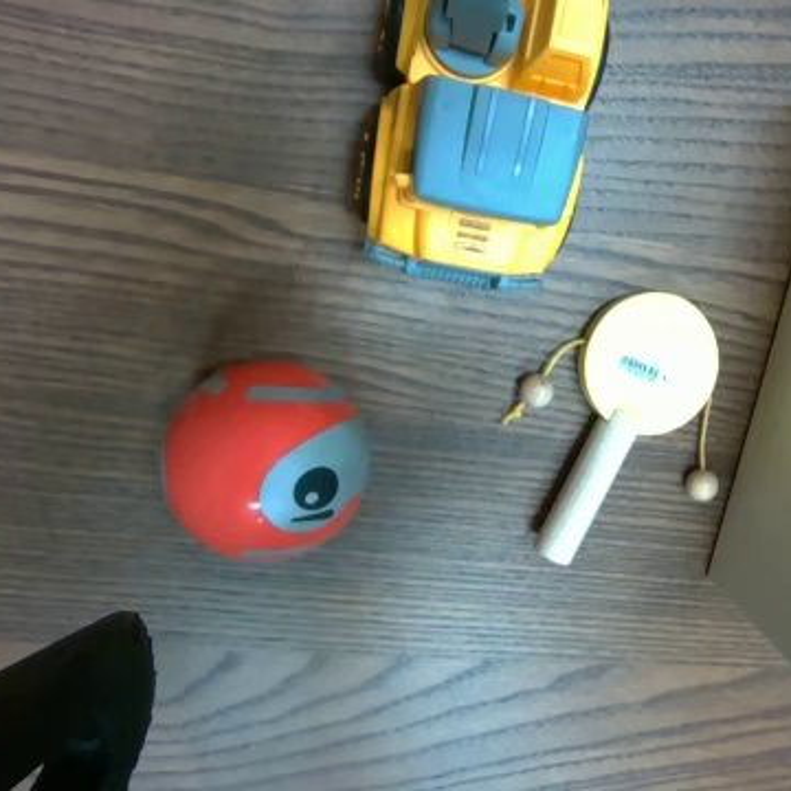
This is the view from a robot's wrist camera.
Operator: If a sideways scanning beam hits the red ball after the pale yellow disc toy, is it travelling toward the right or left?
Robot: left
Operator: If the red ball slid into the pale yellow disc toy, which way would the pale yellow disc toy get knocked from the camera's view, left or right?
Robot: right
